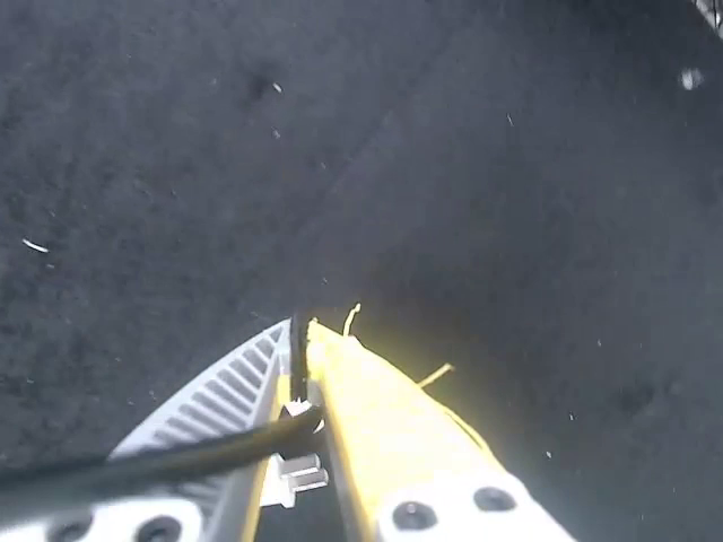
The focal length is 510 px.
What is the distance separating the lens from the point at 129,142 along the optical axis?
0.596ft

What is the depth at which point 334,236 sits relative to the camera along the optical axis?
0.198 meters

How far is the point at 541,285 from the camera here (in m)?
0.218

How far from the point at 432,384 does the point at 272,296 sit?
75mm

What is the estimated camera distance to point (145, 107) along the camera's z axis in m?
0.182

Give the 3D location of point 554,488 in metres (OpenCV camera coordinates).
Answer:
(0.090, 0.098, 0.227)

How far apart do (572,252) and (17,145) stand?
21.5cm

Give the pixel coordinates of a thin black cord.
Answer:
[203, 452]

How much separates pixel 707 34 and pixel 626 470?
199 millimetres

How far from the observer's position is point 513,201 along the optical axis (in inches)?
8.38

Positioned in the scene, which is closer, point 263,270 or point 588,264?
point 263,270

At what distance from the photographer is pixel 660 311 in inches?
9.09

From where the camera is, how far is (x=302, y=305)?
19.7 cm

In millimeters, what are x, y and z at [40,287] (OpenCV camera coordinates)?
(-107, 8, 178)

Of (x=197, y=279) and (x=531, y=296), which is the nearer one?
(x=197, y=279)

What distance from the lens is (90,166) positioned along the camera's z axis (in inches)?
7.08

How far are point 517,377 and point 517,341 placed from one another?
0.016m
